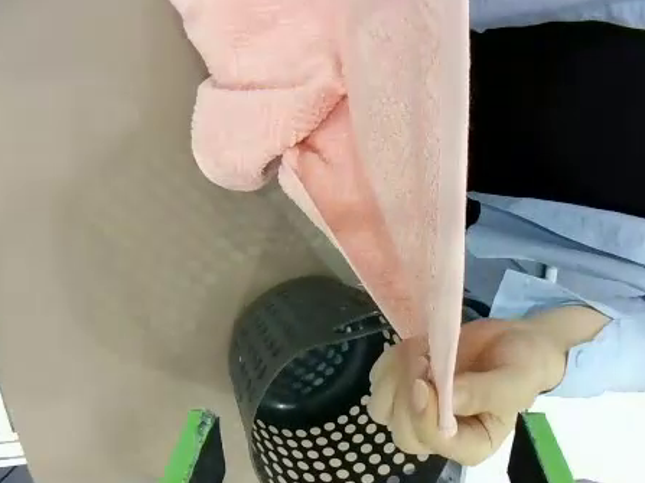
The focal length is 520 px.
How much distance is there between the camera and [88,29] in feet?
1.581

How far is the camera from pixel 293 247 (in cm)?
62.0

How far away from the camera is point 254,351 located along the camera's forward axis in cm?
50.0

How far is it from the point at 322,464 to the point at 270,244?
27.3 cm

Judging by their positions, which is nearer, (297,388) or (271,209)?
(271,209)

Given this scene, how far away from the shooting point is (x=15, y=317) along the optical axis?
510mm

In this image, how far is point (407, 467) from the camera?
0.555 meters

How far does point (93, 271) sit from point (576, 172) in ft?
1.785

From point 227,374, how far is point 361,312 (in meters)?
0.243

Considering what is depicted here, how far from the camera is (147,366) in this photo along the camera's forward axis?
58.1cm

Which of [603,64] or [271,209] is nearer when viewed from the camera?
[603,64]

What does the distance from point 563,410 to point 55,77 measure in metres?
1.002

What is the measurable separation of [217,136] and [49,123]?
0.614 feet

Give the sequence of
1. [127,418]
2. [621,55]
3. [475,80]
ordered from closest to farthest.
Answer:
[621,55]
[127,418]
[475,80]

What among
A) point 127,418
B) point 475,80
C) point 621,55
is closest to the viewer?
point 621,55

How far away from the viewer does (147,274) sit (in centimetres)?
56.1

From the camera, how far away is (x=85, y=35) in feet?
1.581

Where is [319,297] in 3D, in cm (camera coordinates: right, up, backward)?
(-0.3, -5.7, -53.3)

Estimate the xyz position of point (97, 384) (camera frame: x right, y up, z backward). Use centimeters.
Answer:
(-26.7, -16.3, -56.0)

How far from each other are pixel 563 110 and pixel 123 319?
54.8 centimetres

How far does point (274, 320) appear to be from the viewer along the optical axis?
20.40 inches

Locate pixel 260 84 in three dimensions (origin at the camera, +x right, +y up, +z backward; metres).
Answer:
(-0.059, 0.148, -0.476)

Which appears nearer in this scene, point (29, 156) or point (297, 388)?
point (29, 156)
